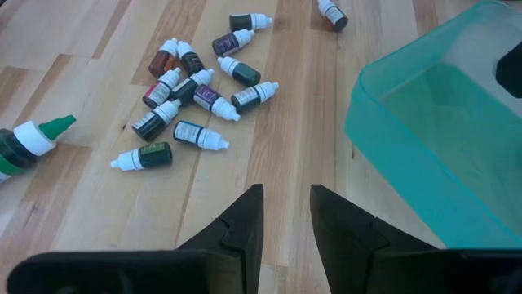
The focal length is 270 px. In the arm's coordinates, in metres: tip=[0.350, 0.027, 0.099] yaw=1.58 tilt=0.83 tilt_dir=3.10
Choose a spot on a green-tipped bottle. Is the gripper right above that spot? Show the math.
Green-tipped bottle: pixel (26, 143)
Spot straight below the gripper: (265, 236)
Gap right in the picture ≈ -0.190 m
Gap up in the picture ≈ 0.063 m
Picture right, in the arm's axes = (cos(yaw), sin(yaw)) = (cos(1.58), sin(1.58)) = (-0.009, 1.000)
Picture up, in the arm's axes = (-sin(yaw), cos(yaw)) = (-1.000, -0.009)
Move = gap right * picture right + gap up * picture up = -0.190 * (-0.009, 1.000) + 0.063 * (-1.000, -0.009) = (-0.061, -0.191) m
New position = tip + move = (0.350, 0.027) + (-0.061, -0.191) = (0.289, -0.164) m
Length of the move = sqrt((-0.061)^2 + (-0.191)^2) = 0.201 m
Lined up (within 0.02 m)? 0.201 >= 0.02, so no
